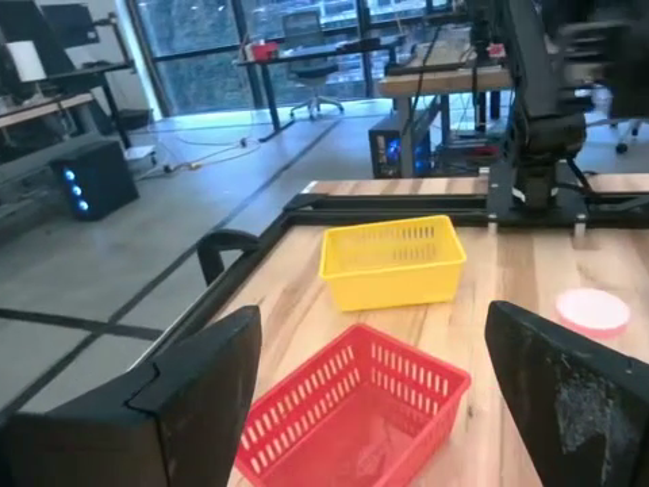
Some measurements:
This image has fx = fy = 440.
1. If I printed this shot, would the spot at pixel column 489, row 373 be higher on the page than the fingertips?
No.
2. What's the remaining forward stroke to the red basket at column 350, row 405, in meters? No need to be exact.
That'd be 0.21 meters.
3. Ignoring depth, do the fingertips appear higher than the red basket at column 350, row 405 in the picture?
Yes.
